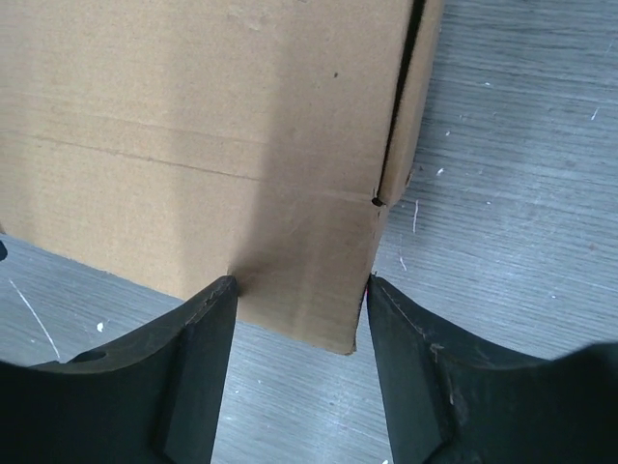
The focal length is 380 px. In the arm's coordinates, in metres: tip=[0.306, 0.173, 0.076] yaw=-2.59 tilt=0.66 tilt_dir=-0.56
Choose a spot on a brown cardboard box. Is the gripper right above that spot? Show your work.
Brown cardboard box: pixel (191, 142)
Spot straight below the gripper: (298, 281)
Error right in the image ~ -0.038 m
Error up in the image ~ 0.053 m
Image right, in the arm's axes = (cos(yaw), sin(yaw)) = (cos(-2.59), sin(-2.59)) = (-0.852, -0.524)
Image up, in the arm's axes = (-sin(yaw), cos(yaw)) = (0.524, -0.852)
Move = error right * image right + error up * image up = -0.038 * (-0.852, -0.524) + 0.053 * (0.524, -0.852) = (0.060, -0.025) m
Target = tip + move = (0.306, 0.173) + (0.060, -0.025) = (0.366, 0.148) m
Distance to move = sqrt(0.060**2 + (-0.025)**2) = 0.065 m
Lined up (within 0.02 m)? 0.065 >= 0.02, so no
